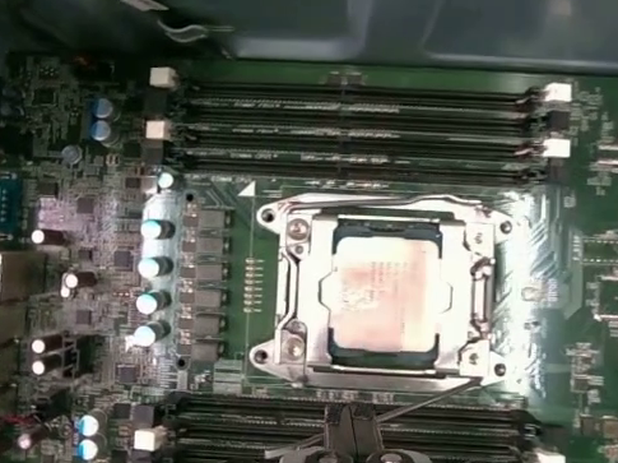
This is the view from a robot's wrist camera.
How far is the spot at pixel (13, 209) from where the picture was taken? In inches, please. 8.1 in
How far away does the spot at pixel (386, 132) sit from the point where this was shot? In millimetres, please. 202 mm
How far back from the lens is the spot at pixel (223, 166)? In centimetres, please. 20.4 cm
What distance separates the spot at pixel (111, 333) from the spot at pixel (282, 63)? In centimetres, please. 13.0 cm
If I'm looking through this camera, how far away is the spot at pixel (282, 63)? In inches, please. 8.1 in
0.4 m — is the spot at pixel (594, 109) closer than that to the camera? yes
